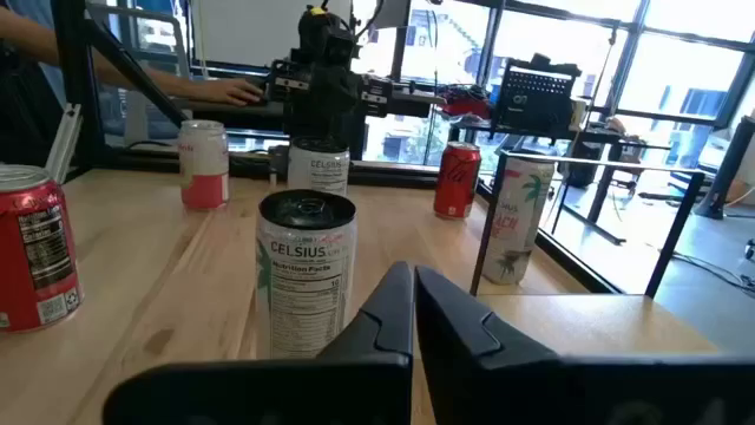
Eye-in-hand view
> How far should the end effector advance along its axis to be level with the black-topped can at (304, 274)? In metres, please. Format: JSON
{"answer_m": 0.076}
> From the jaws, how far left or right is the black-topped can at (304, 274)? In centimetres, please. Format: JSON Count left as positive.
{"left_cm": 5.1}
